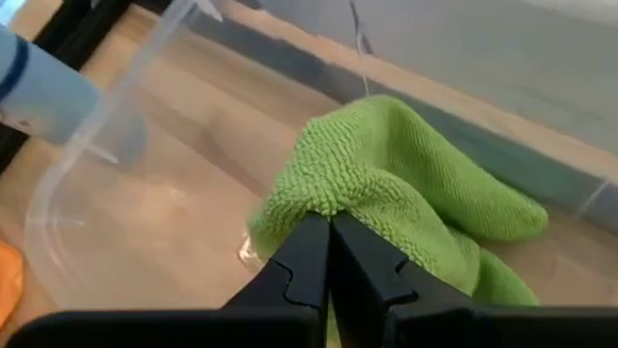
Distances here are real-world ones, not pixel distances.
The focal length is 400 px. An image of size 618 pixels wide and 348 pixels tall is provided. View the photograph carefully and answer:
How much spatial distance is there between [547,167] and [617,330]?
24.2 cm

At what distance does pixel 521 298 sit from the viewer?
8.02 inches

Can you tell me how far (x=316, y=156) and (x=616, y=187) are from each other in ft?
0.67

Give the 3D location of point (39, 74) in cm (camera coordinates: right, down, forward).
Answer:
(-18.3, -6.8, 25.9)

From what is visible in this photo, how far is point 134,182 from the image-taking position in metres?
0.35

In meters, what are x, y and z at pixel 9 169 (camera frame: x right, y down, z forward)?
(-0.322, -0.005, 0.412)

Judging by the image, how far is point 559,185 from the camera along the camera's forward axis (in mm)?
243

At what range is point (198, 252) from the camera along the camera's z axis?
30.9 centimetres

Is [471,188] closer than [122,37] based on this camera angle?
Yes

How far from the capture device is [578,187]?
238 mm

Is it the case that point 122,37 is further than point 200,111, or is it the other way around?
point 122,37

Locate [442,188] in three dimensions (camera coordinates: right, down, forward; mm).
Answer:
(61, 7, 185)

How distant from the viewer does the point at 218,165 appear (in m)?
0.33

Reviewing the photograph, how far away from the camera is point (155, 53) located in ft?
0.60

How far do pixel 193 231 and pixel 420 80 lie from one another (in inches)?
8.15

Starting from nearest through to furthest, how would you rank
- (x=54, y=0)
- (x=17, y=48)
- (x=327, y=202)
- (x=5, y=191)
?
(x=327, y=202), (x=17, y=48), (x=5, y=191), (x=54, y=0)

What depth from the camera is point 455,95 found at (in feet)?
0.89

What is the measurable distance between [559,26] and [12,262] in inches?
17.22

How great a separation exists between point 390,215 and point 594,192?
183 mm

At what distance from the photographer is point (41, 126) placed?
280 mm

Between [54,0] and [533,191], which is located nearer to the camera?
[533,191]

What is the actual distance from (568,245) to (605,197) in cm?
3.4

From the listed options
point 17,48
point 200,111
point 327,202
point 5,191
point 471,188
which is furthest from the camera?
point 5,191
